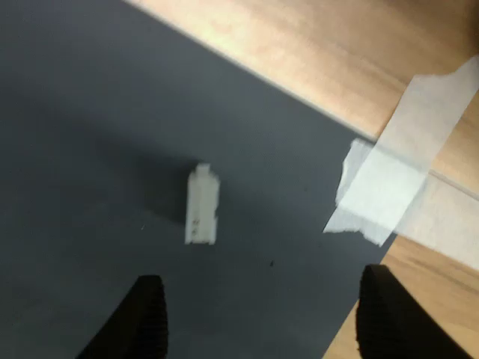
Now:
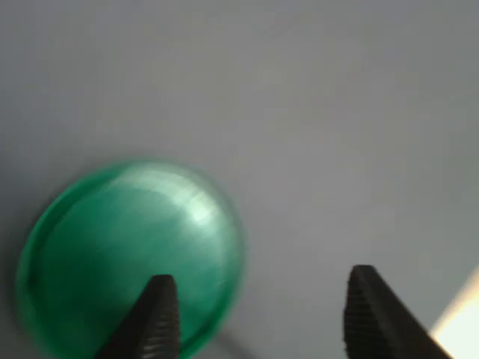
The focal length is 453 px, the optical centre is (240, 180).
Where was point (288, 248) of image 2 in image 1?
out of view
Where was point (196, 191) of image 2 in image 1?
out of view
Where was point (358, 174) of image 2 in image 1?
out of view
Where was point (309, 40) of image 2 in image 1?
out of view
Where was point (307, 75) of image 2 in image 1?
out of view
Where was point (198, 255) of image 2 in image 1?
out of view
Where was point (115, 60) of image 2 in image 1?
out of view
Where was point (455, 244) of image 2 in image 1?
out of view
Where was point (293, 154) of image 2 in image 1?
out of view
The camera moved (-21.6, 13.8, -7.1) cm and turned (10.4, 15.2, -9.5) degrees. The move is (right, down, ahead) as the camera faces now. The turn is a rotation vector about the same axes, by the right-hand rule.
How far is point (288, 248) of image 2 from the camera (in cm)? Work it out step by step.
Match in image 1: out of view, so can't triangulate
Depth by eye ≈ 21.6 cm
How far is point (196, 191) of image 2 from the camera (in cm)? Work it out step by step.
Match in image 1: out of view, so can't triangulate
Depth by eye ≈ 19.4 cm
